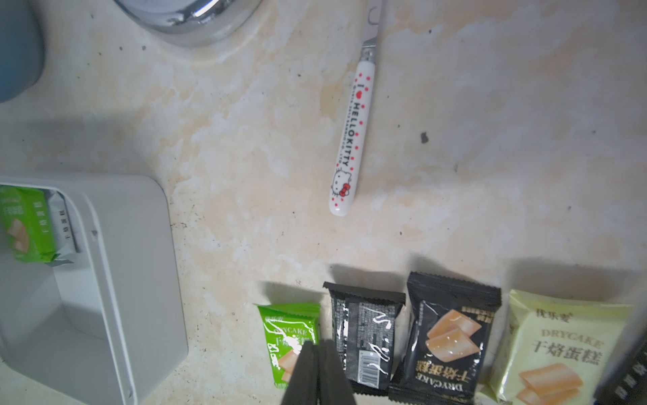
| range the white Hello Kitty handle at <349, 140> to point <577, 131> | 0.11 m |
| range point <228, 388> to point <236, 64> | 0.27 m |
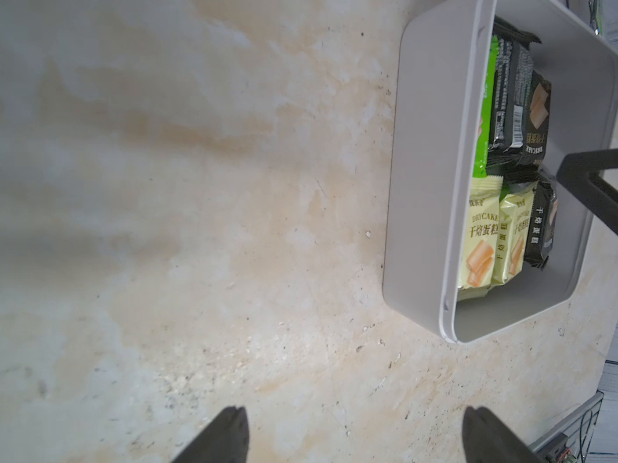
| range point <157, 414> to the box at <425, 152> | 0.19 m |
| range point <551, 209> to point <111, 386> | 0.31 m |
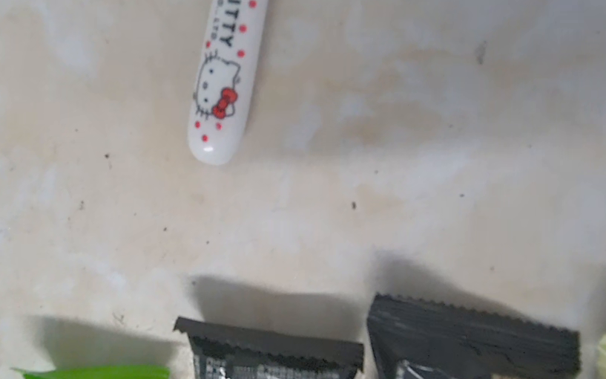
| range point <500, 120> to the white handle at <235, 6> | 0.07 m |
| range point <455, 10> to point <174, 299> | 0.11 m |
